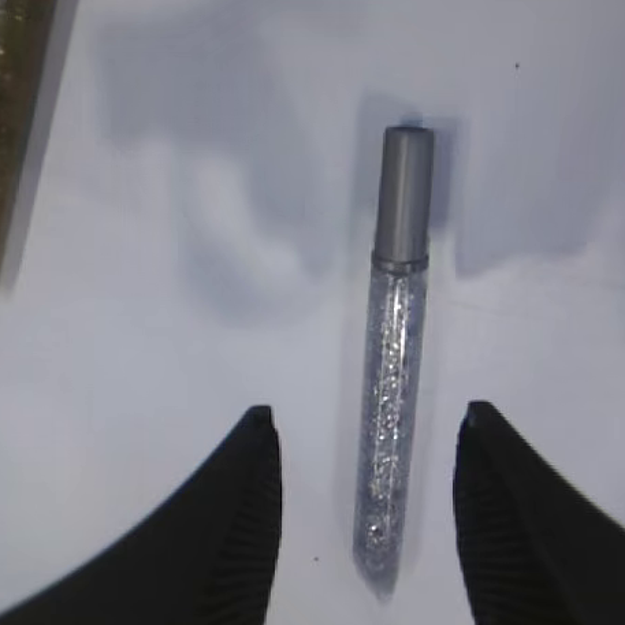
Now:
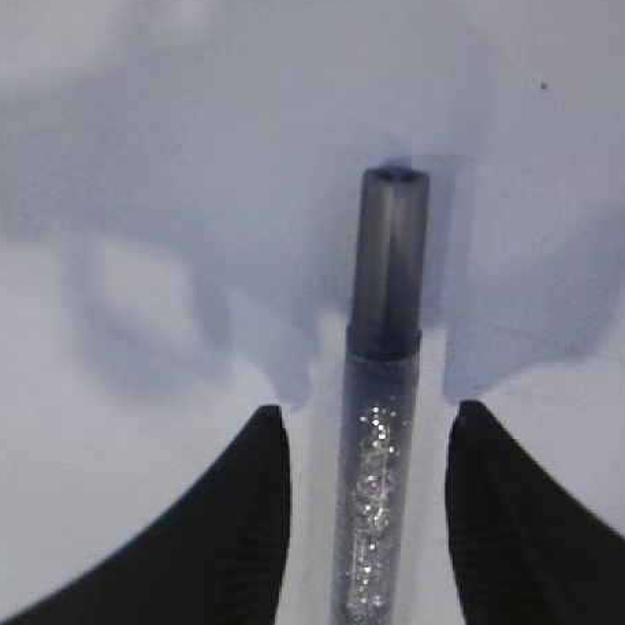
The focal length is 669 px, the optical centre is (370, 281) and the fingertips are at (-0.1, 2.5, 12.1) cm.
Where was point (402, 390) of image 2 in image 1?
[414, 299]
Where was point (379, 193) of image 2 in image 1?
[397, 141]
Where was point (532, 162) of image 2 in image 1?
[512, 123]
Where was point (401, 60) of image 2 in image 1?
[414, 43]
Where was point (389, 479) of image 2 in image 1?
[404, 375]
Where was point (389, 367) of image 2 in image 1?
[403, 281]
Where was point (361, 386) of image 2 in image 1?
[382, 296]
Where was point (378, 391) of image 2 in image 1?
[395, 300]
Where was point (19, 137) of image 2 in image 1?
[133, 68]
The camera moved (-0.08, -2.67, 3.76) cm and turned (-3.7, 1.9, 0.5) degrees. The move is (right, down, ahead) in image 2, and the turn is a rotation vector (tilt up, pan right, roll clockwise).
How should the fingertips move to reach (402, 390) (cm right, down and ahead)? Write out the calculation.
Same point in image 1: (414, 299)
Lens distortion: small
Without the rotation = (414, 299) rotated by (3.7, -1.9, -0.5) degrees = (392, 255)
Shift in y = 255 − 390 = -135 px
Pixels from centre = 255 − 281 = -26 px
Depth = (focal length × move down − pixels from centre × move ahead) ÷ shift = (669 × (-2.67) − (-26) × 3.76) ÷ (-135) = (-1786.23 − (-97.76)) ÷ (-135) = -1688.47 ÷ (-135) = 12.5 cm
Right of the camera = (x − centre x) × depth ÷ focal length = (402 − 370) × 12.5 ÷ 669 = 0.6 cm
Down from the camera = (y − centre y) × depth ÷ focal length = (390 − 281) × 12.5 ÷ 669 = 2.0 cm
From the fingertips = (right, down, depth) − fingertips = (0.6, 2.0, 12.5) − (-0.1, 2.5, 12.1) = (0.7, -0.5, 0.4) cm
Between the fingers? maybe
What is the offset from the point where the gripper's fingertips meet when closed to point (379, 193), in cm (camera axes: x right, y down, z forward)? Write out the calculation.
Same point in image 1: (397, 141)
Lens distortion: small
Without the rotation = (397, 141) rotated by (3.7, -1.9, -0.5) degrees = (374, 95)
Shift in y = 95 − 193 = -98 px
Pixels from centre = 95 − 281 = -186 px
Depth = (focal length × move down − pixels from centre × move ahead) ÷ shift = (669 × (-2.67) − (-186) × 3.76) ÷ (-98) = (-1786.23 − (-699.36)) ÷ (-98) = -1086.87 ÷ (-98) = 11.1 cm
Right of the camera = (x − centre x) × depth ÷ focal length = (379 − 370) × 11.1 ÷ 669 = 0.1 cm
Down from the camera = (y − centre y) × depth ÷ focal length = (193 − 281) × 11.1 ÷ 669 = -1.5 cm
From the fingertips = (right, down, depth) − fingertips = (0.1, -1.5, 11.1) − (-0.1, 2.5, 12.1) = (0.2, -4.0, -1.0) cm
Between the fingers? no
